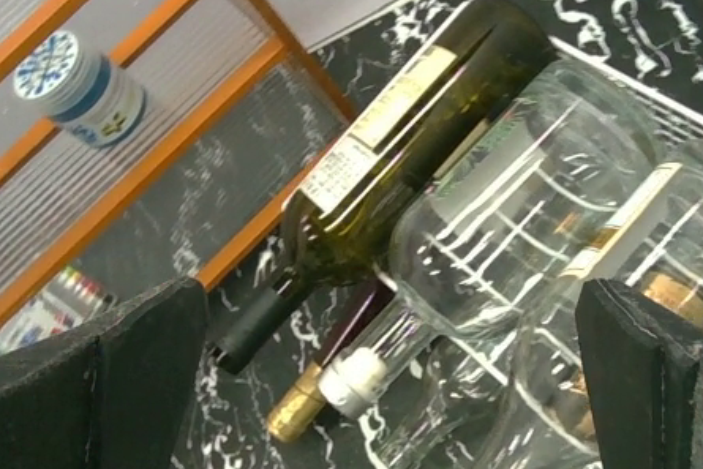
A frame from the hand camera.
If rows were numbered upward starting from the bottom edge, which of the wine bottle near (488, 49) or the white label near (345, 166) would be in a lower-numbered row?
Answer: The white label.
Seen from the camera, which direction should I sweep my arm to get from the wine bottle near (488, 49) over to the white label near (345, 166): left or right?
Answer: Left.
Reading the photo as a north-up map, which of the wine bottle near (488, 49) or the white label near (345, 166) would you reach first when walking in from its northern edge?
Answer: The wine bottle.
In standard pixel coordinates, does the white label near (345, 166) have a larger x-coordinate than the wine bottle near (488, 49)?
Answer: No.
